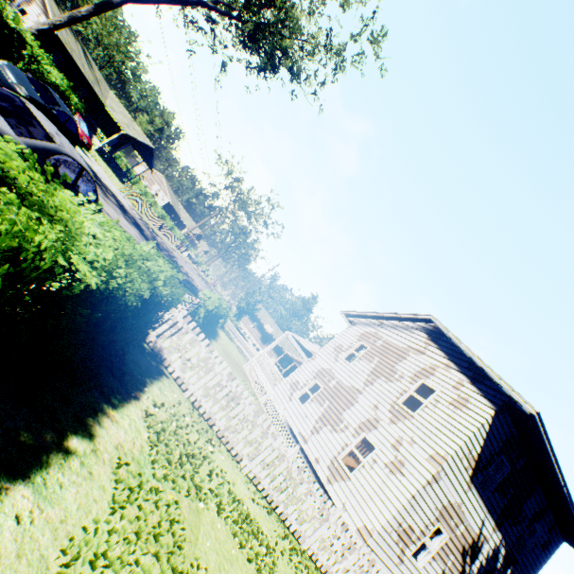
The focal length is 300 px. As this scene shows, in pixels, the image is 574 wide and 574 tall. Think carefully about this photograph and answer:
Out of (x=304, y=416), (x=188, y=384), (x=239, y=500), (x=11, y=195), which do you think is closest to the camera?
(x=11, y=195)

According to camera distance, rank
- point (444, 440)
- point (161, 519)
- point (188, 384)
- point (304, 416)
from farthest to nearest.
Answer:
point (304, 416), point (444, 440), point (188, 384), point (161, 519)

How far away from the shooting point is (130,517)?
356 cm

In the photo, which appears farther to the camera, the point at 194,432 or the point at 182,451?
the point at 194,432

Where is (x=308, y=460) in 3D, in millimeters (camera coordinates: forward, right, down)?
(13593, 978, 7766)

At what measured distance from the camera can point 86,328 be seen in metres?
3.70

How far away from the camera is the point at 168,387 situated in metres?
7.35

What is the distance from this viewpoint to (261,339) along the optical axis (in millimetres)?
62194

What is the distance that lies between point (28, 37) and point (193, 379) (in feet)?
64.1

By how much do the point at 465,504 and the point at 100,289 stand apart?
1429 centimetres

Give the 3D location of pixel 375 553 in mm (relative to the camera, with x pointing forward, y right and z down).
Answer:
(10072, 2943, 8815)

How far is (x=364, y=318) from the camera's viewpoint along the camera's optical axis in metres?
19.9

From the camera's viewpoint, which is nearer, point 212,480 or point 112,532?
point 112,532

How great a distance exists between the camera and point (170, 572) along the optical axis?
359 centimetres

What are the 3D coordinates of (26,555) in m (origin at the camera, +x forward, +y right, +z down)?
(2.43, -2.04, 2.10)

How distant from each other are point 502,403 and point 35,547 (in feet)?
43.2

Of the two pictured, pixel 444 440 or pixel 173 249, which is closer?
pixel 444 440

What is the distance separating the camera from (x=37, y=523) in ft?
8.73

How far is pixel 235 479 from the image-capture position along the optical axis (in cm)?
712

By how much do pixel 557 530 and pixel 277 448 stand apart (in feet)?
51.6

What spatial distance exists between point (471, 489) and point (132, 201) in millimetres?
36974

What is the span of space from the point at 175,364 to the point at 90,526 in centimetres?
498

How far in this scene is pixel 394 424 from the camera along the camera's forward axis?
12.6 metres
